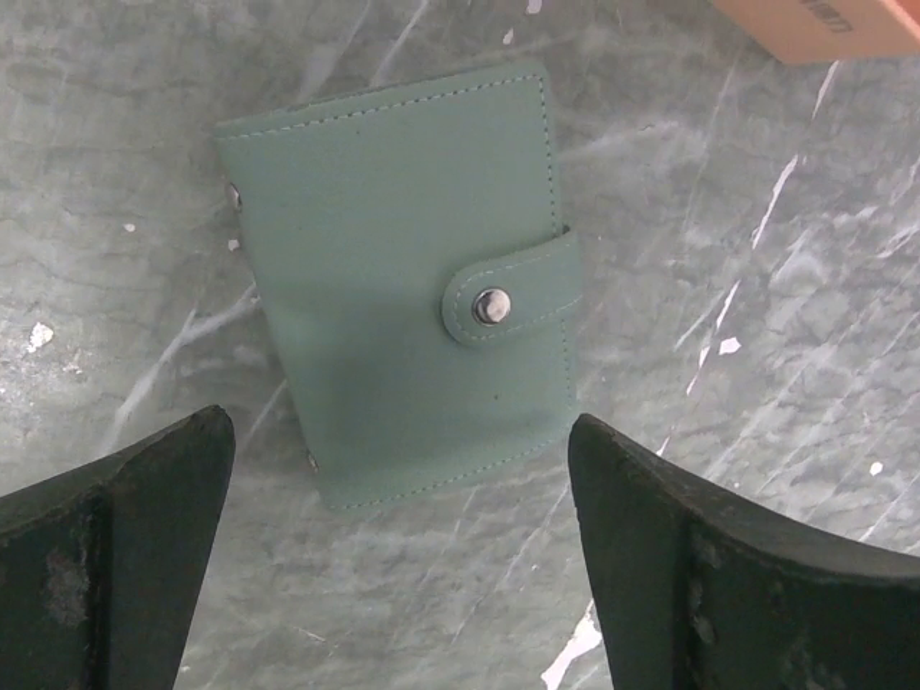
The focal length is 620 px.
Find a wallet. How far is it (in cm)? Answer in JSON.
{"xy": [410, 245], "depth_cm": 14.7}
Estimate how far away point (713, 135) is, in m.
0.18
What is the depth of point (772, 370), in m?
0.22
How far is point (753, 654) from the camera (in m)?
0.07
